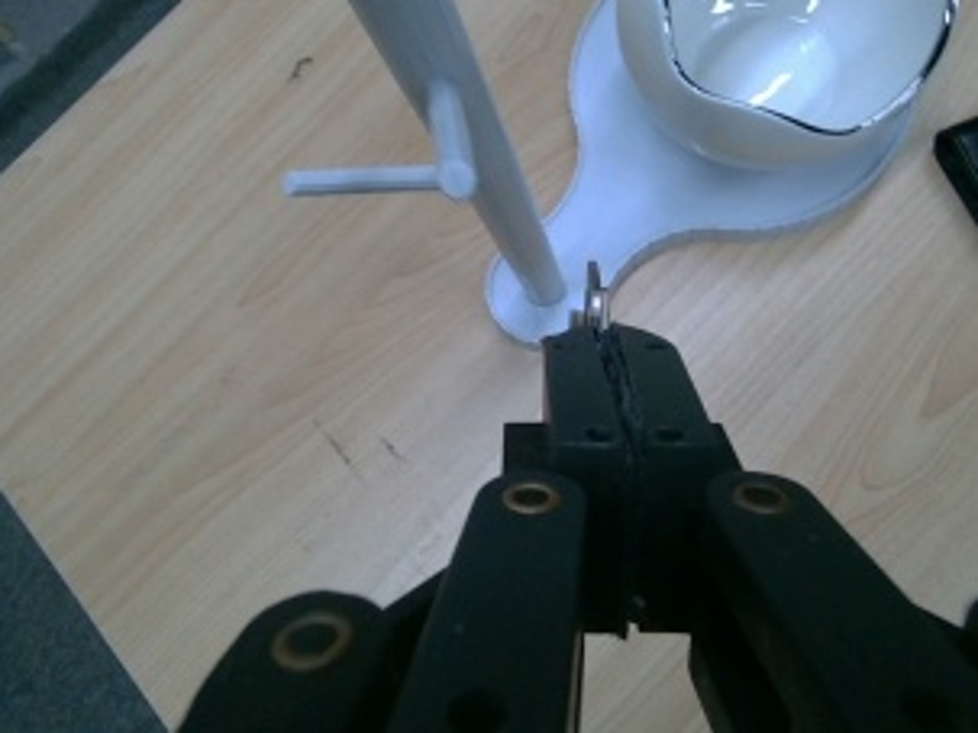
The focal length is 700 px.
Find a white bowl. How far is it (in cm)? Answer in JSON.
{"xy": [782, 46], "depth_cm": 34.2}
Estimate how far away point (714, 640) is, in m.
0.08
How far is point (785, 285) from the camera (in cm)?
33.3
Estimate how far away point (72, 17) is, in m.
1.24
